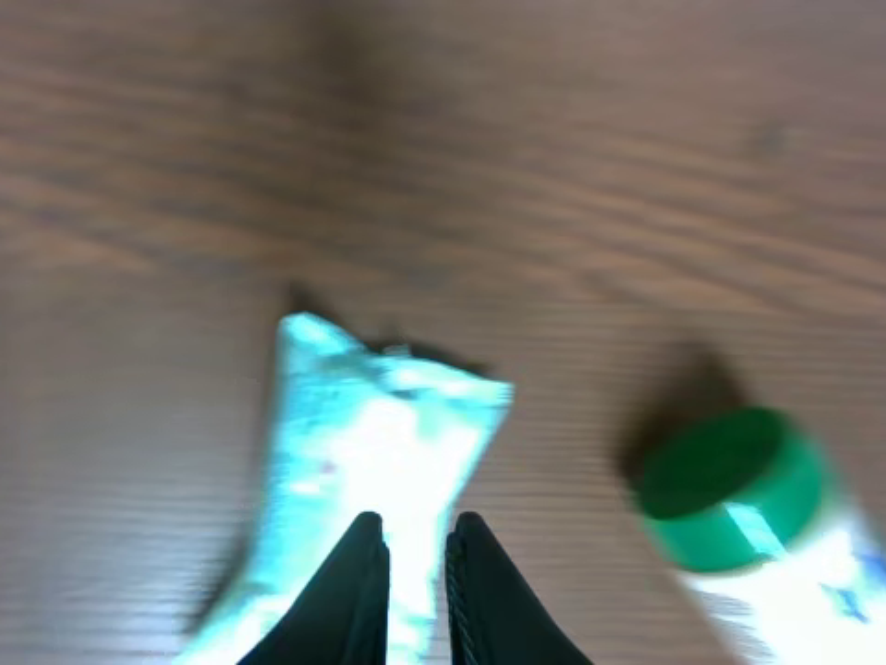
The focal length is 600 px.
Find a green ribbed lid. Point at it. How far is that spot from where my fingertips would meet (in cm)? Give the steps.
Where the fingertips would meet: at (406, 546), depth: about 9.5 cm
Green ribbed lid: at (737, 479), depth: about 20.5 cm
Forward = object depth - fingertip depth = 20.5 - 9.5 = 11.0 cm
Right of the fingertips: about 11.3 cm
Down from the fingertips: about 1.6 cm
Straight-line distance = sqrt(forward^2 + right^2 + down^2) = sqrt(11.0^2 + 11.3^2 + 1.6^2) = 15.9 cm
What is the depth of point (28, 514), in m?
0.206
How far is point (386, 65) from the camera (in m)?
0.245
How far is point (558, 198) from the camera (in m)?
0.257
